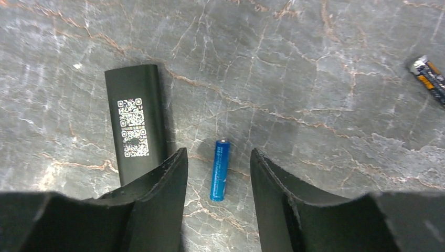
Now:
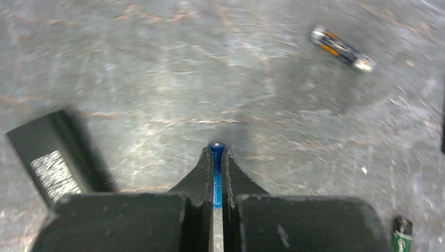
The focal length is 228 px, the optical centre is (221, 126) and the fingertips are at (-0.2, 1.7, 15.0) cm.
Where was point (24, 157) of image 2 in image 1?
[112, 95]
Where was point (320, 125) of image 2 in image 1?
[389, 154]
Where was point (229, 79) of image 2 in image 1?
[312, 82]
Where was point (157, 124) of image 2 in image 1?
[231, 103]
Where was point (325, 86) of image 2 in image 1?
[406, 117]
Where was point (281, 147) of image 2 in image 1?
[341, 161]
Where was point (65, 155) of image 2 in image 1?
[145, 105]
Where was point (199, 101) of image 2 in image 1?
[277, 93]
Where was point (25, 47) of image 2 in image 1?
[142, 4]
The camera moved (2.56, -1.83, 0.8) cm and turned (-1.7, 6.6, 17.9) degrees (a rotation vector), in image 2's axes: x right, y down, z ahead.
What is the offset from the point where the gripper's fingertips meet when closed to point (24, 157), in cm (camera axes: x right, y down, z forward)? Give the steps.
In image 1: (112, 95)
Lens distortion: small
With the camera's turn undone = (112, 95) rotated by (1.7, -6.6, -17.9) degrees = (72, 128)
Parallax in x = 72 - 24 = 48 px
Pixels from centre = 72 - 221 = -149 px
Depth = (focal length * move right - pixels from centre * move ahead) / parallax = (228 * 2.56 - (-149) * 0.8) / 48 = (583.68 - (-119.2)) / 48 = 702.88 / 48 = 14.6 cm
Right of the camera ~ -12.8 cm
Down from the camera ~ 2.0 cm
Offset = (right, down, depth) - fingertips = (-12.8, 2.0, 14.6) - (-0.2, 1.7, 15.0) = (-12.6, 0.3, -0.4) cm
Between the fingers? no
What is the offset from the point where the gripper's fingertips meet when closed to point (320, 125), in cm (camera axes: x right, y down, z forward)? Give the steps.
In image 1: (389, 154)
Lens distortion: small
With the camera's turn undone = (389, 154) rotated by (1.7, -6.6, -17.9) degrees = (351, 100)
Parallax in x = 351 - 320 = 31 px
Pixels from centre = 351 - 221 = 130 px
Depth = (focal length * move right - pixels from centre * move ahead) / parallax = (228 * 2.56 - 130 * 0.8) / 31 = (583.68 - 104) / 31 = 479.68 / 31 = 15.5 cm
Right of the camera = (x - centre x) * depth / focal length = (320 - 221) * 15.5 / 228 = 6.7 cm
Down from the camera = (y - centre y) * depth / focal length = (125 - 126) * 15.5 / 228 = -0.1 cm
Offset = (right, down, depth) - fingertips = (6.7, -0.1, 15.5) - (-0.2, 1.7, 15.0) = (6.9, -1.8, 0.5) cm
Between the fingers? no
